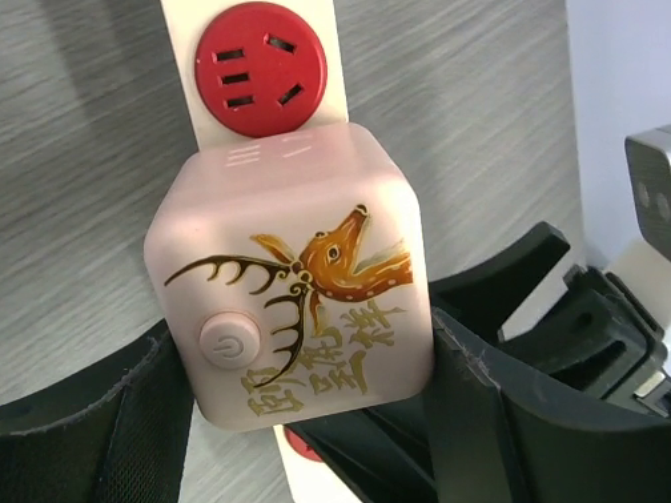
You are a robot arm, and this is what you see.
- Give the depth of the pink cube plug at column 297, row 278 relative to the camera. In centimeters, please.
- 11 cm.
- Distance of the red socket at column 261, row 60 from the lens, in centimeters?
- 14 cm.
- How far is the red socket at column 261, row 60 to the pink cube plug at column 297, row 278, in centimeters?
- 7 cm.
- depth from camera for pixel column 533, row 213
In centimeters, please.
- 40 cm.
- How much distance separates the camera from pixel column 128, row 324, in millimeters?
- 204 mm.
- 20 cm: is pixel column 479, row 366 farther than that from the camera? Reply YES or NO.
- NO.
